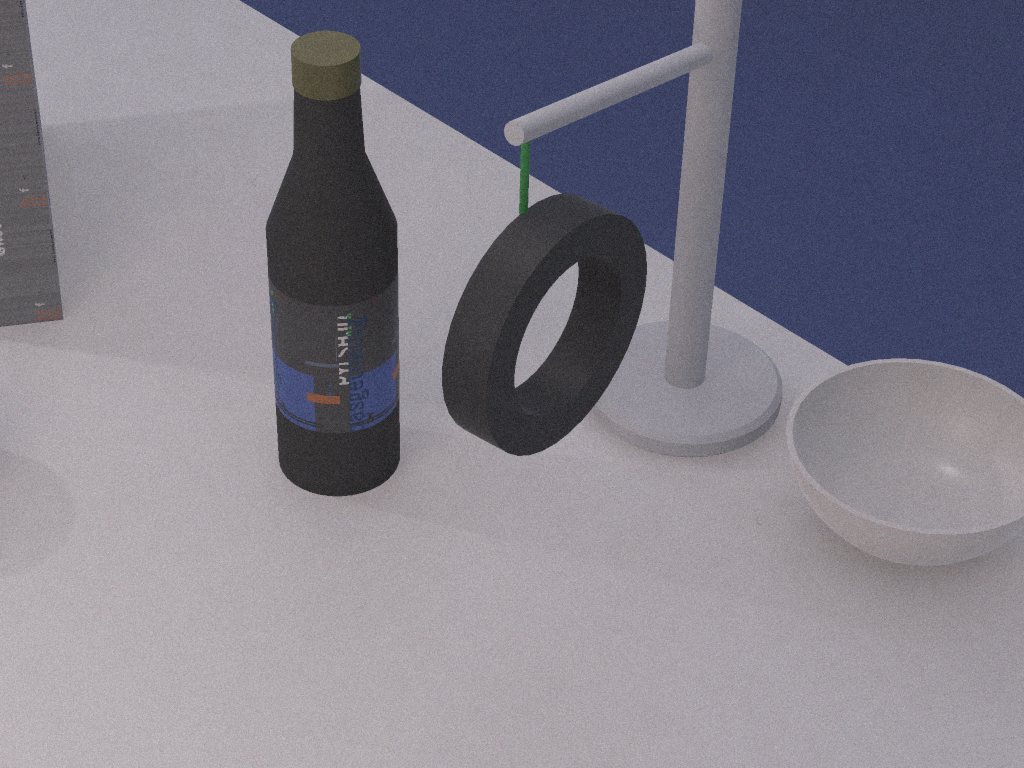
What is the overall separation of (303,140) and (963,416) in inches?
14.04

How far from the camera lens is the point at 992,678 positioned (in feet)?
3.243

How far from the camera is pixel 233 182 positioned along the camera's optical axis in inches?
50.56

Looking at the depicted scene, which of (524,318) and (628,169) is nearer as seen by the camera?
(524,318)

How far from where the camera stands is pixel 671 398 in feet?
3.661

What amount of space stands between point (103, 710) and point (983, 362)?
1.631 metres

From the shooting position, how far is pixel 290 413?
1051 mm

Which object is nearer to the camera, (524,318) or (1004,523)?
(524,318)

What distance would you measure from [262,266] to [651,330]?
0.729ft

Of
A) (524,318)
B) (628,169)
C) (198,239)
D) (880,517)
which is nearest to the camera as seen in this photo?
(524,318)

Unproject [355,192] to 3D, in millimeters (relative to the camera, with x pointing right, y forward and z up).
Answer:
(-69, 980, 85)

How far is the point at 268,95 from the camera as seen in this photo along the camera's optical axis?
1360mm

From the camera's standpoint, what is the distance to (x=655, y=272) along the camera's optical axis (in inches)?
48.20

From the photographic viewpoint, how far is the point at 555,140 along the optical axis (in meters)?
2.760

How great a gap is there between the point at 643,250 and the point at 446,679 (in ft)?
0.686

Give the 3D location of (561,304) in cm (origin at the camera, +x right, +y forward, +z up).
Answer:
(2.7, 119.9, 4.3)

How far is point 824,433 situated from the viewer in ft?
3.543
